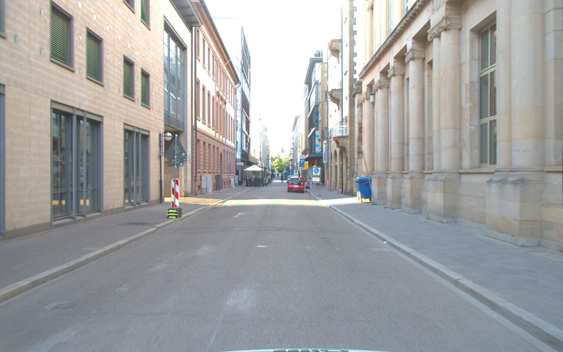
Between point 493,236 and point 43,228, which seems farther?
point 43,228

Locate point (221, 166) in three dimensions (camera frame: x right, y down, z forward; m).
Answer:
(-6.92, -0.72, 50.68)

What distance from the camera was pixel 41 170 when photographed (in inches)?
487

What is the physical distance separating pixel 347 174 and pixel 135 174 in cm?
2037

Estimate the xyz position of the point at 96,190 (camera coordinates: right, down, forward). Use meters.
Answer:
(-6.68, 0.59, 16.67)

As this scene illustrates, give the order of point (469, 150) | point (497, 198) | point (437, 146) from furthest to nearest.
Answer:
point (437, 146) > point (469, 150) > point (497, 198)

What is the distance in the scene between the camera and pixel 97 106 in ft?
53.2

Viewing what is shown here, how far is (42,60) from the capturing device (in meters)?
12.5

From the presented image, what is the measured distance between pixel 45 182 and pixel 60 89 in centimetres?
265

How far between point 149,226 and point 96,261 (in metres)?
5.30

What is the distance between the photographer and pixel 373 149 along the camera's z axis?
27.6 metres

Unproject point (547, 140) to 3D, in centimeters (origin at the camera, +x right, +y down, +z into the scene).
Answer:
(540, -64, 977)

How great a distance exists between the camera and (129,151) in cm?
2297

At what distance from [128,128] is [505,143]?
14.5m

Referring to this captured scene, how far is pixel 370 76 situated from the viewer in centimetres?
2653

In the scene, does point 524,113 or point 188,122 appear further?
point 188,122

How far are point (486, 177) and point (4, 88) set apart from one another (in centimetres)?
1201

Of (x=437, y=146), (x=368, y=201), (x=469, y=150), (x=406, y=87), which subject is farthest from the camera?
(x=368, y=201)

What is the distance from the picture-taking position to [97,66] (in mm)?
16600

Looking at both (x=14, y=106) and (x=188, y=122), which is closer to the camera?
(x=14, y=106)

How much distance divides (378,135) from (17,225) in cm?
1776

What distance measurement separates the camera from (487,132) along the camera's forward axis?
13.5 metres

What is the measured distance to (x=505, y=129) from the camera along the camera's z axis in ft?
34.9
